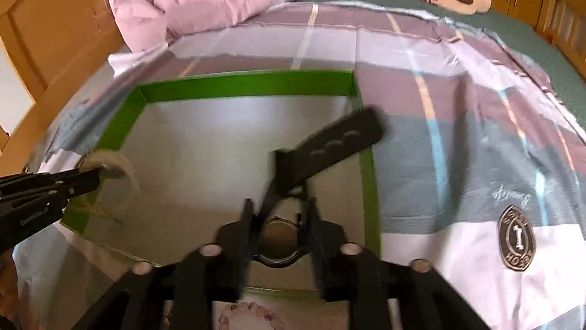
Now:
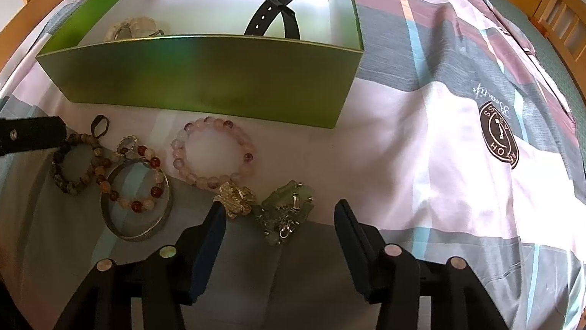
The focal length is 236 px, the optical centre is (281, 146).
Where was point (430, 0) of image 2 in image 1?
[446, 72]
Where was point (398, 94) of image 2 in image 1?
[419, 239]
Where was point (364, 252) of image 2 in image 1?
on the gripper
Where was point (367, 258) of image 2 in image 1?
on the gripper
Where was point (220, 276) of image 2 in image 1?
out of view
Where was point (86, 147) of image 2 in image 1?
hidden
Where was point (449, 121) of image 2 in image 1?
[465, 258]
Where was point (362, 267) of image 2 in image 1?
on the gripper
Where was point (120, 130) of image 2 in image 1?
hidden
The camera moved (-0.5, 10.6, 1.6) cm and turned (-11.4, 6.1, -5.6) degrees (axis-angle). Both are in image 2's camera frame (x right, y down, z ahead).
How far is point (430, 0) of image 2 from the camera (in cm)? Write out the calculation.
Same point in image 1: (446, 72)
Lens distortion: too large to triangulate
Estimated depth ~ 31.9 cm
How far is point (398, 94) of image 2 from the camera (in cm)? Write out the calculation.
Same point in image 1: (419, 239)
Lens distortion: too large to triangulate
Estimated depth ~ 18.9 cm
